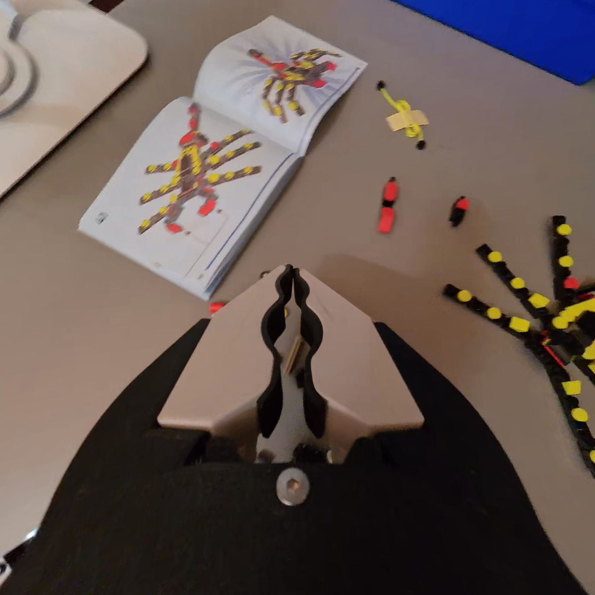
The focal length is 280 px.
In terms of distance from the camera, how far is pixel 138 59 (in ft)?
0.748

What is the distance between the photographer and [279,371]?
7.8cm

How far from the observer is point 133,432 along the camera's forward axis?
0.063m

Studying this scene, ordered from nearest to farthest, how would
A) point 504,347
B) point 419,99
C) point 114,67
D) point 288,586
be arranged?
point 288,586 → point 504,347 → point 114,67 → point 419,99

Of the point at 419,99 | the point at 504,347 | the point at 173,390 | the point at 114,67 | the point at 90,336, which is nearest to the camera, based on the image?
the point at 173,390

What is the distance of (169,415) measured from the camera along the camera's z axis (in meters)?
0.066

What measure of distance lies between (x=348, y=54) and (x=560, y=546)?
396mm

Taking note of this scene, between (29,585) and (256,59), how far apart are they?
29.6cm

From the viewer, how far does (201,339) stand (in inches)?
3.45

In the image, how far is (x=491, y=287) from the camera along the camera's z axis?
20.8 centimetres

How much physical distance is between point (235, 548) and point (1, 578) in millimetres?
180

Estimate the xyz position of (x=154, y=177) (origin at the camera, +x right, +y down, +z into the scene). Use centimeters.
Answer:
(-9.9, -8.4, 19.5)

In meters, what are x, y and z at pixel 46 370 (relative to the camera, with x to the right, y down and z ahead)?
(-0.148, 0.043, 0.167)

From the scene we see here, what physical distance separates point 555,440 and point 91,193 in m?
0.354

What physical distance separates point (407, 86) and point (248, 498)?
1.063 ft

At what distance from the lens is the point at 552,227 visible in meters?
0.227

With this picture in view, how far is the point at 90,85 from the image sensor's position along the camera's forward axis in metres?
0.217

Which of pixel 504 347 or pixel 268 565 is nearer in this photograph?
pixel 268 565

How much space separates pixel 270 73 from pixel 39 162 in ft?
0.599

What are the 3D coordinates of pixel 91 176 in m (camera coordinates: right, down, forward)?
(-0.148, -0.088, 0.202)

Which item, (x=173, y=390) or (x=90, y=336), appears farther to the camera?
(x=90, y=336)

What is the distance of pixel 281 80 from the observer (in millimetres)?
219

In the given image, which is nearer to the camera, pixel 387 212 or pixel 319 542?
pixel 319 542
